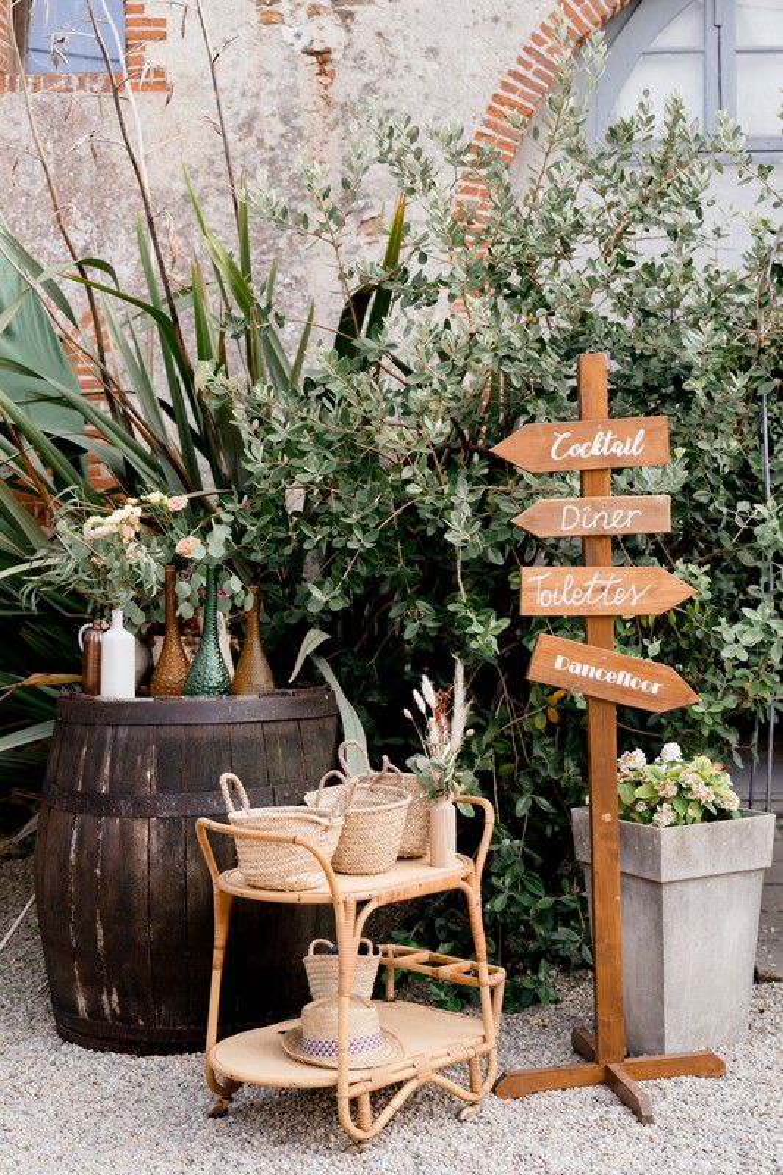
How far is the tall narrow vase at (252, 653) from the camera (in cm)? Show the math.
Endpoints: (255, 589), (272, 692)
Actual span: about 26.8 cm
Apparent span = sqrt((272 - 255)^2 + (692 - 589)^2) = 104 px
Focal length: about 1200 px
Depth = focal length * actual span / apparent span = 1200 * 26.8 / 104 = 309.2 cm
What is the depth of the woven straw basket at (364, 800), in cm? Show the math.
Endpoints: (352, 740), (352, 876)
Actual span: about 27.5 cm
Apparent span = 876 - 740 = 136 px
Depth = focal length * actual span / apparent span = 1200 * 27.5 / 136 = 242.6 cm
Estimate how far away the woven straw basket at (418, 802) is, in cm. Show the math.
Endpoints: (386, 756), (407, 859)
Actual span: about 22.7 cm
Apparent span = sqrt((407 - 386)^2 + (859 - 756)^2) = 105 px
Depth = focal length * actual span / apparent span = 1200 * 22.7 / 105 = 259.4 cm
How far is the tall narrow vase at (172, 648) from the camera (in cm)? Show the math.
Endpoints: (173, 565), (157, 697)
Actual span: about 34.1 cm
Apparent span = sqrt((173 - 157)^2 + (697 - 565)^2) = 133 px
Depth = focal length * actual span / apparent span = 1200 * 34.1 / 133 = 307.7 cm
